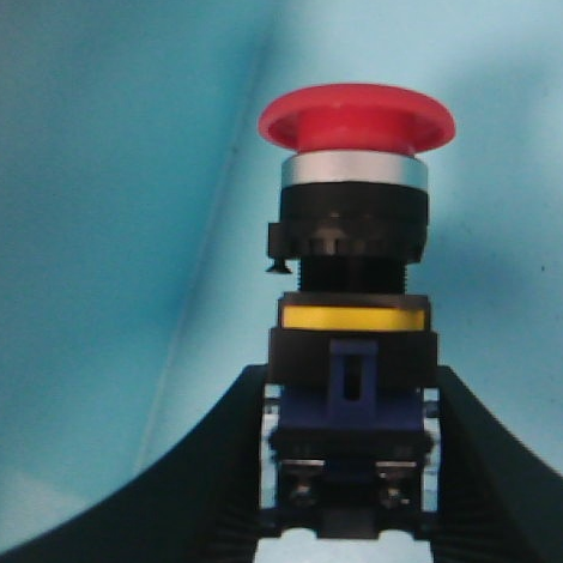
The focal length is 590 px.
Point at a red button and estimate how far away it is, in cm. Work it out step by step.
Location: (355, 117)
Edges: (261, 115), (453, 121)
Span in the image = √((453 - 261)² + (121 - 115)²) = 192 px
Physical span ≈ 3.7 cm
Distance = focal length · physical span / span in the image = 590 · 3.7 / 192 = 11.4 cm
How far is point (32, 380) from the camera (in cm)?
14.8
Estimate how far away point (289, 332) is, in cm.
9.9
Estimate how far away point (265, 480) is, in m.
0.074
